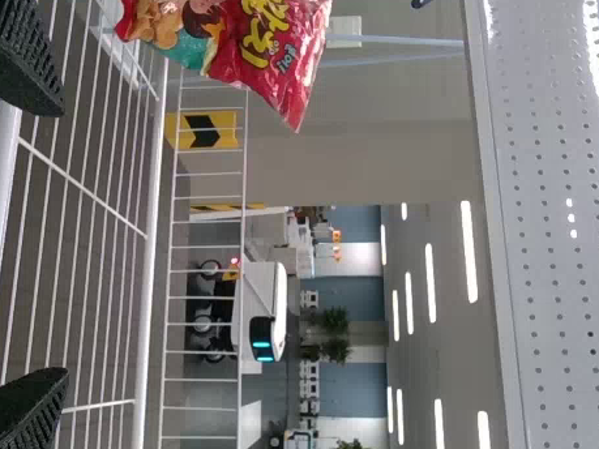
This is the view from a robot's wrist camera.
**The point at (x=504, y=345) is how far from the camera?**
48.1 cm.

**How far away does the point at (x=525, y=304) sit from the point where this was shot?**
49.1 cm.

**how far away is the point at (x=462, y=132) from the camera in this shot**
174.0 cm.

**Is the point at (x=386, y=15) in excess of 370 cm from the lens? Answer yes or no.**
No.

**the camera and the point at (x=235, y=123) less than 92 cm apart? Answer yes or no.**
No.

